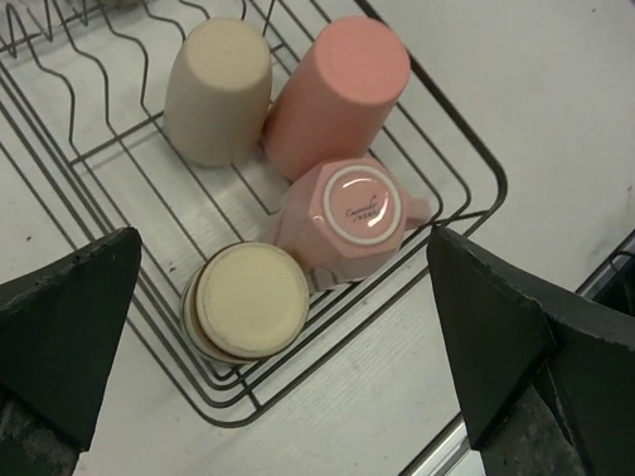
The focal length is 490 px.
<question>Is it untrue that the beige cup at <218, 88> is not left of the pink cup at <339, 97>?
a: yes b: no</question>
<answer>a</answer>
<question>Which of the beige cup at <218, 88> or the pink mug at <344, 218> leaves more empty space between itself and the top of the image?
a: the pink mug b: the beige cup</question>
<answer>a</answer>
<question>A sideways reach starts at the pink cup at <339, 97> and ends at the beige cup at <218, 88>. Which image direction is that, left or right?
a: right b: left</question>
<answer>b</answer>
